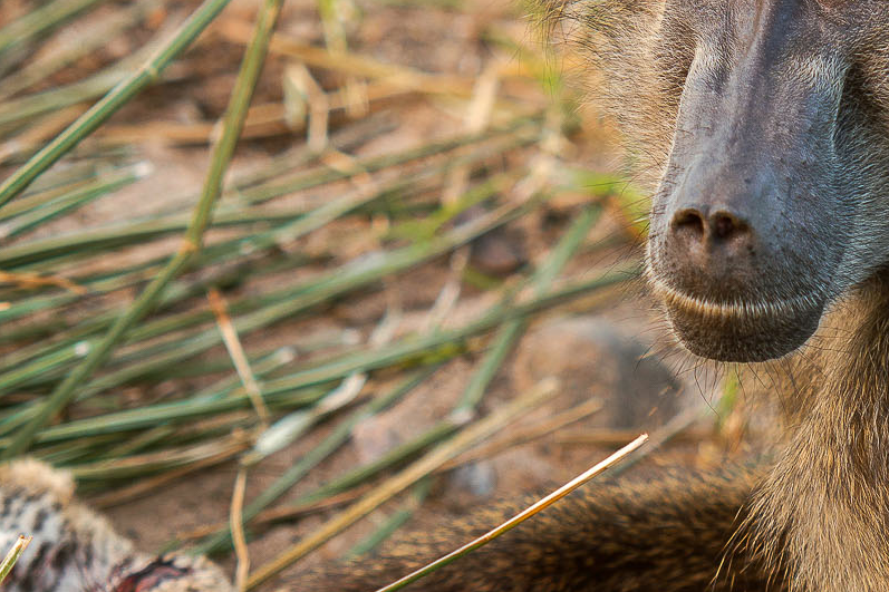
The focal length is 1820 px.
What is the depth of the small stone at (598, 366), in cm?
385.9
